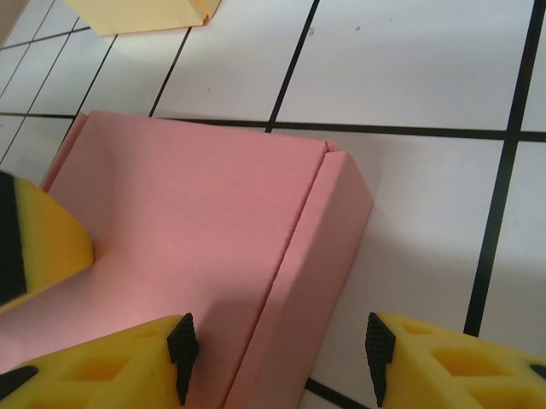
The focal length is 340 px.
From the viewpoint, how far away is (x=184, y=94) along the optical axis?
21.2 cm

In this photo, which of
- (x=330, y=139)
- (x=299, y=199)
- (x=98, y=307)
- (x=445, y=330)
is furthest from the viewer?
(x=330, y=139)

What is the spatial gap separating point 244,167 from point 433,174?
0.222 ft

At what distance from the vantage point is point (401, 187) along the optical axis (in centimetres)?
12.5

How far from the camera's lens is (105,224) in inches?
5.33

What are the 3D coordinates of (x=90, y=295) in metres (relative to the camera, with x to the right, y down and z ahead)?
(-0.068, 0.033, 0.126)

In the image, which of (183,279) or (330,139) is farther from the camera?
(330,139)

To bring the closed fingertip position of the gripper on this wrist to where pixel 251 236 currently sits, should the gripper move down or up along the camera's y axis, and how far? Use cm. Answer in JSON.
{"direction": "up", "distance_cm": 2.6}

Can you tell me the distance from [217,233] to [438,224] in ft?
0.243

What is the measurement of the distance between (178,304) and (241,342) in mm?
26

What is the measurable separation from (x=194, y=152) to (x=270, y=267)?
2.17 inches

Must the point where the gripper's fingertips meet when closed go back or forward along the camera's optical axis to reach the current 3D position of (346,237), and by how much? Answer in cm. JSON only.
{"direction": "forward", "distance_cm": 2.0}

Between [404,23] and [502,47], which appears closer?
[502,47]

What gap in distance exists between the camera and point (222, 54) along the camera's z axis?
207mm

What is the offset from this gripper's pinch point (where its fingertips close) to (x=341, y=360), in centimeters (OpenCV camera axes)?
(2.1, 1.8, 2.1)

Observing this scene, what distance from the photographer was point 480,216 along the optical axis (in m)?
0.108

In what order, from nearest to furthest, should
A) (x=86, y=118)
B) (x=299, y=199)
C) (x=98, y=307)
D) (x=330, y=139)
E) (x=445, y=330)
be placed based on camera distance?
(x=445, y=330) < (x=299, y=199) < (x=98, y=307) < (x=330, y=139) < (x=86, y=118)

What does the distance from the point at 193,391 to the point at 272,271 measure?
0.039 metres

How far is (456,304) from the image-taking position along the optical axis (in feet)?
0.339

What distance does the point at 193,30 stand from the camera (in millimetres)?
234

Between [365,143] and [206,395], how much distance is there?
0.349ft

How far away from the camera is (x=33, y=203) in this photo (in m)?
0.103

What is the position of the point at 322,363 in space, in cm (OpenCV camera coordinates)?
(1.7, 5.4, 11.7)

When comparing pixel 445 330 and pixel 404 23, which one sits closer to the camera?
pixel 445 330

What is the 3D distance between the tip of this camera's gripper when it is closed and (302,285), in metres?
0.014

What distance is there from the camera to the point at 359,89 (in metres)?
0.148

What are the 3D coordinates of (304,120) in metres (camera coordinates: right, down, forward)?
(0.015, -0.041, 0.158)
